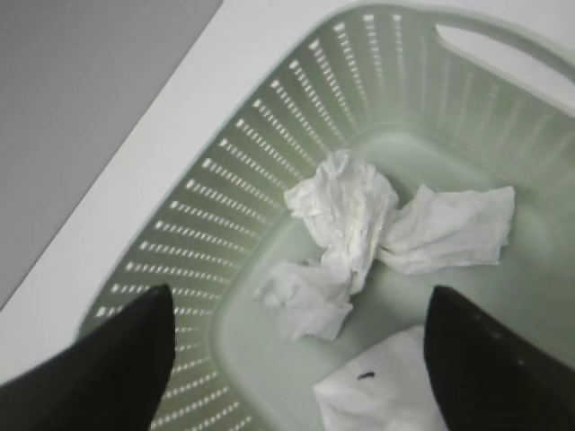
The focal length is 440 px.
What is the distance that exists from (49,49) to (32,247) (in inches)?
5.62

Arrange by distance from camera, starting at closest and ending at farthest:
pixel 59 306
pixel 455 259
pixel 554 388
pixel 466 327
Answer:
1. pixel 554 388
2. pixel 466 327
3. pixel 455 259
4. pixel 59 306

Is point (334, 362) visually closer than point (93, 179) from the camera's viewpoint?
Yes

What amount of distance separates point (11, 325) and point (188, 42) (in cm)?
25.1

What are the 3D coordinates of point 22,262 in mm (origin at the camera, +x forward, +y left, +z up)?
(325, 195, -43)

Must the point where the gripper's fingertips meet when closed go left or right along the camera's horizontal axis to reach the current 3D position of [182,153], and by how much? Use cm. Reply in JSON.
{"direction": "left", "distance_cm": 8.1}

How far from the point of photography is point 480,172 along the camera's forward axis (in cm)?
26.4

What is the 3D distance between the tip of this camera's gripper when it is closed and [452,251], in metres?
0.153

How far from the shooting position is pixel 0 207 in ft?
1.033

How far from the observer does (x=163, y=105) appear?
0.340 meters

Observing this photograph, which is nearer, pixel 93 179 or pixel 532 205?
pixel 532 205

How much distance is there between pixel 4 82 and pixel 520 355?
0.339m

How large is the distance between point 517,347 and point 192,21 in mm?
338

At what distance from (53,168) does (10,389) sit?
29.0cm

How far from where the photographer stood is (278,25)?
332 millimetres

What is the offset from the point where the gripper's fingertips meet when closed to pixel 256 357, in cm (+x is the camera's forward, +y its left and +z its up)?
(16.0, 2.3, -6.6)

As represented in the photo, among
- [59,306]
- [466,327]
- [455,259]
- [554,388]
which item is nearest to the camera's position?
[554,388]

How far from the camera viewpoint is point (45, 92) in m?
0.316

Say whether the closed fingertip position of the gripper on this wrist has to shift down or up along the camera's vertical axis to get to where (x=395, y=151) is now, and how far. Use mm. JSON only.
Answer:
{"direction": "up", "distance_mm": 66}

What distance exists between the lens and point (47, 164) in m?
0.323

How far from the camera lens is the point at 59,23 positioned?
313 millimetres

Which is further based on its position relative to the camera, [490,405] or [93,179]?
[93,179]

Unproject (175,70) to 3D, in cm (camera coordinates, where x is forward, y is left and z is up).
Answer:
(35.2, 9.1, 10.6)

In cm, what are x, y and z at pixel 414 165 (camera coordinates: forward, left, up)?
(27.7, -7.8, 2.4)

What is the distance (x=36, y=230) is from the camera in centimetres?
32.4

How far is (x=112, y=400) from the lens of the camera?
8.5 cm
